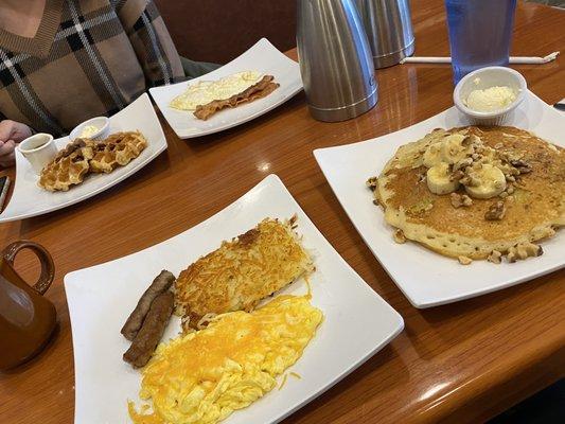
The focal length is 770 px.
1. Please tell me whether the waffle at x=117, y=151 or pixel x=339, y=282 is farther from the camera.
waffle at x=117, y=151
2. Please tell me whether pixel x=38, y=156 or the white ramekin at x=486, y=83 is farther from the camera.
pixel x=38, y=156
3. Please tell me whether pixel x=57, y=21 or the white square plate at x=241, y=112 is farther from the camera.
pixel x=57, y=21
4. Please tell me whether the pancake at x=468, y=211 or the white straw at x=449, y=60 is farther from the camera.
white straw
